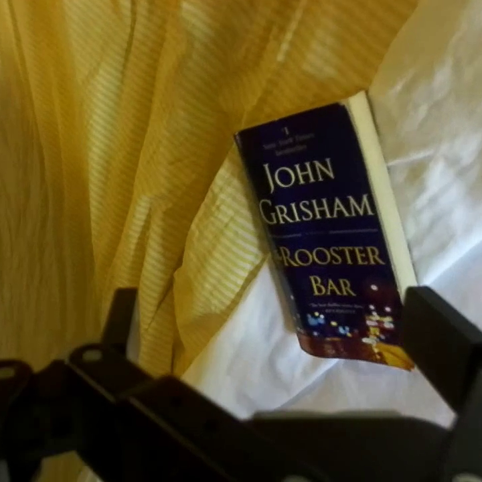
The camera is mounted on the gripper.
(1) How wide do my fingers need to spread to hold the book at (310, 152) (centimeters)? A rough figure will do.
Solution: 10 cm.
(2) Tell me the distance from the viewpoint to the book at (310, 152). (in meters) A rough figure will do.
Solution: 0.33 m.
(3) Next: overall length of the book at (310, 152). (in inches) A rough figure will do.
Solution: 7 in.
